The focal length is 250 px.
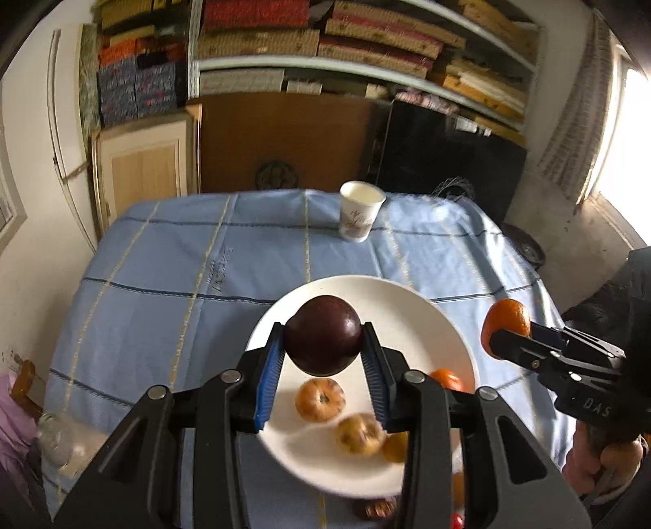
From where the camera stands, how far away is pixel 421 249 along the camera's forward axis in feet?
1.449

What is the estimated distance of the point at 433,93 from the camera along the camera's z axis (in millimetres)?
981

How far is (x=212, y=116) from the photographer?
0.910 m

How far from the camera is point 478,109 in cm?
98.6

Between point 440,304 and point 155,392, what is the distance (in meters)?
0.373

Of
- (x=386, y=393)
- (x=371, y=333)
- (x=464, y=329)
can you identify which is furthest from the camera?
(x=464, y=329)

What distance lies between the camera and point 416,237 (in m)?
0.465

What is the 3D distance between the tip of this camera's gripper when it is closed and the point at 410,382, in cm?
6.4

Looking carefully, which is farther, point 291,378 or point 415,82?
point 415,82

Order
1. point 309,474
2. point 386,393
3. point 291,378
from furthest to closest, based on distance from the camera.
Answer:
1. point 291,378
2. point 309,474
3. point 386,393

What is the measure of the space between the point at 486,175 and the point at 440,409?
1.516 meters

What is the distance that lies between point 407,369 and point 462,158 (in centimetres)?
135.6

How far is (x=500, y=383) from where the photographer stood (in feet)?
0.845

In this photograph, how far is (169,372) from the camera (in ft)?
0.746

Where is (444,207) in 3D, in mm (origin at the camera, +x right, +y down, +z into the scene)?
(306, -152, 557)

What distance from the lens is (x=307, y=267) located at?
37.3 centimetres

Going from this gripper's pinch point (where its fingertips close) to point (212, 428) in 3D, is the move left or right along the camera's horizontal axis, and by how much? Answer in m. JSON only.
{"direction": "left", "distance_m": 0.030}

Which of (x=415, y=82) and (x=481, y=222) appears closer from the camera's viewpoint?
(x=481, y=222)

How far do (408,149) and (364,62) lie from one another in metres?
0.472

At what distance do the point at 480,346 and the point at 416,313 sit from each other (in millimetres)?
123

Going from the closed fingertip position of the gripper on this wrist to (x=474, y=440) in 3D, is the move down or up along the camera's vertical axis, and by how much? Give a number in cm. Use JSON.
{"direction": "down", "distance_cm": 1.9}

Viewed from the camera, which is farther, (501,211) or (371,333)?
(501,211)

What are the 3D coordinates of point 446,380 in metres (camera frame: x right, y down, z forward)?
(0.127, 0.114, 0.213)

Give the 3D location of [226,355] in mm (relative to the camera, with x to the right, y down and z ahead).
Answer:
(-109, 99, 257)

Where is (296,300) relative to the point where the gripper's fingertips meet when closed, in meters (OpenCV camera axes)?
(-0.030, 0.003, 0.157)

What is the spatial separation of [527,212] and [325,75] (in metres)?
1.439

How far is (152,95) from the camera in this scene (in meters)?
0.807
